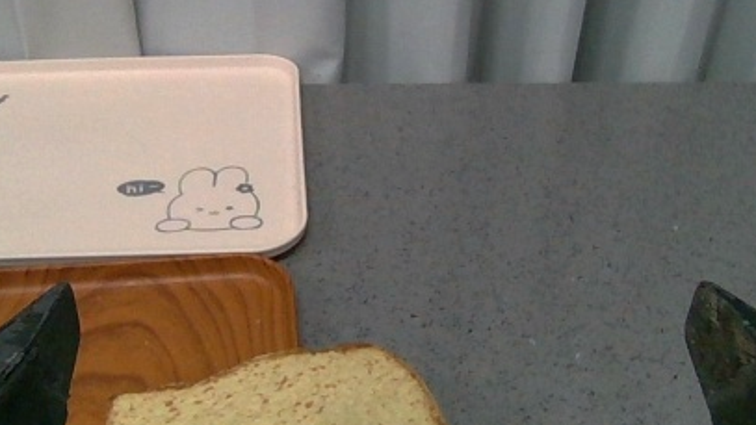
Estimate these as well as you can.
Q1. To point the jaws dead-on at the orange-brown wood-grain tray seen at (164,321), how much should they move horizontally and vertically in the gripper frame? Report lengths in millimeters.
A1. Left 87 millimeters, then down 220 millimeters.

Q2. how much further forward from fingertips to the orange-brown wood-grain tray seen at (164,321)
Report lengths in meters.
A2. 0.220 meters.

